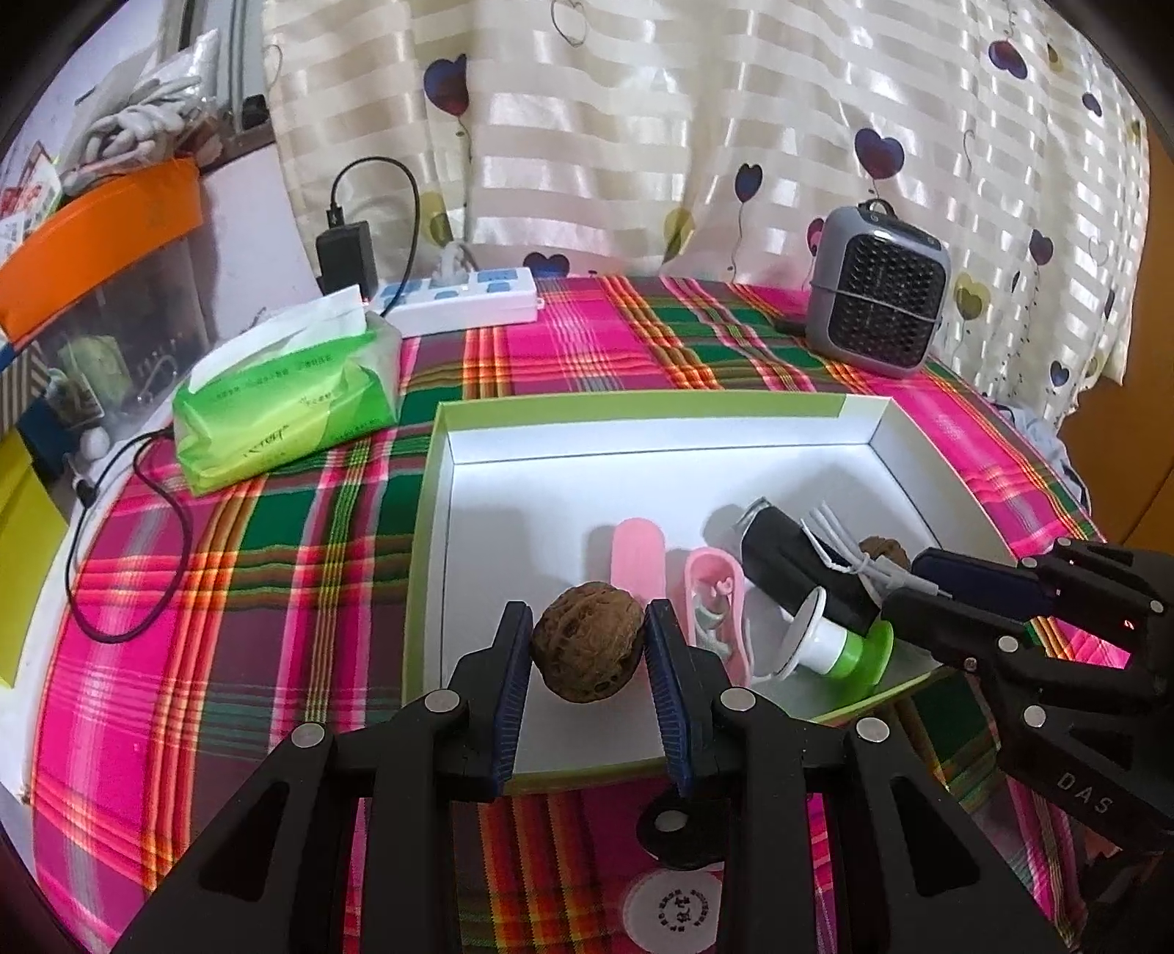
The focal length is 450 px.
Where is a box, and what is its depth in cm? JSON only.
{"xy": [532, 485], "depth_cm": 19.8}
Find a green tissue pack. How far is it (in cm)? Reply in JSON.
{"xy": [291, 395], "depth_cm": 19.8}
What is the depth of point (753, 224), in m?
0.39
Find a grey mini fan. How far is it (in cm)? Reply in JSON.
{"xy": [882, 273], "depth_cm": 25.8}
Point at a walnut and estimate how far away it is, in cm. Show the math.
Position in the image: (588, 637)
Opposite edges: (540, 618), (636, 666)
Span in the image = sqrt((636 - 540)^2 + (666 - 618)^2) = 107 px
Actual span: about 2.7 cm
Distance from the camera = focal length * actual span / span in the image = 450 * 2.7 / 107 = 11.4 cm
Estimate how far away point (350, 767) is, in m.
0.06
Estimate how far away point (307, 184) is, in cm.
27.6
